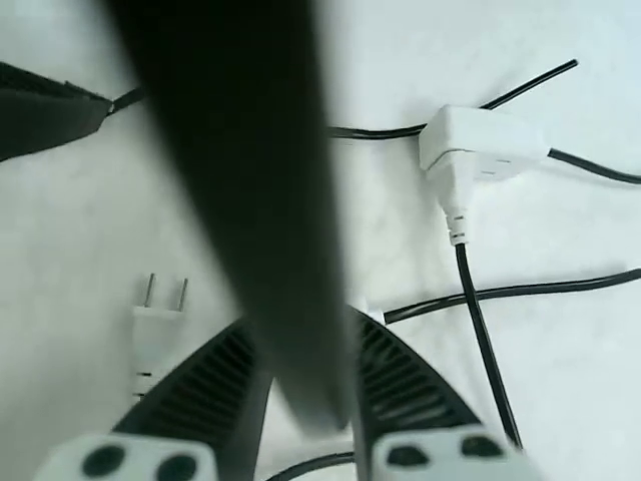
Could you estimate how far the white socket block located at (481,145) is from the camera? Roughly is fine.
Somewhere near 18 cm.
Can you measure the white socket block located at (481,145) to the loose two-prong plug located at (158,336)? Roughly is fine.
I get 15 cm.
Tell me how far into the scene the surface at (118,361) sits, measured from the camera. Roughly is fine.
Around 17 cm.
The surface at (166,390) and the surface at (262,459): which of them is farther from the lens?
The surface at (262,459) is farther.
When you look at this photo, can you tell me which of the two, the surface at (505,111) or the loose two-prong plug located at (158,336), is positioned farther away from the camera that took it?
The surface at (505,111) is more distant.
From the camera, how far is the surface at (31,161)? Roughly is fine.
It's about 18 cm away.
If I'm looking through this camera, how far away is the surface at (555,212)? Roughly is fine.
Looks like 21 cm.
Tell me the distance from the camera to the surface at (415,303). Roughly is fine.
Roughly 19 cm.
